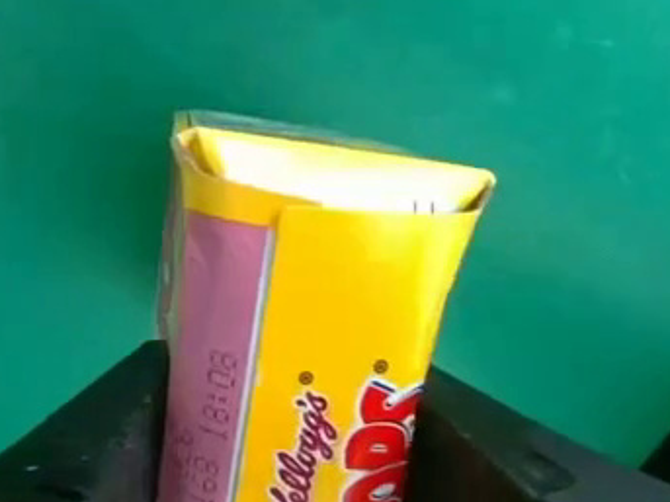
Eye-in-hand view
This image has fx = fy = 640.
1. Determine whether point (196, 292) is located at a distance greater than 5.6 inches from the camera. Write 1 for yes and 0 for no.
0
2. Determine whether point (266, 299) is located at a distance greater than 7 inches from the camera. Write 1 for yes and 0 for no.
0
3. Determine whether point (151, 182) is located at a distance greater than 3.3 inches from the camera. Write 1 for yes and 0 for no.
1
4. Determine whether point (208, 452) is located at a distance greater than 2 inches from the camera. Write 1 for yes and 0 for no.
1
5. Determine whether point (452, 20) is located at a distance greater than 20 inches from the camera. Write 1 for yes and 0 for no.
0
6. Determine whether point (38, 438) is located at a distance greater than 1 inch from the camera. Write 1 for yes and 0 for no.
1
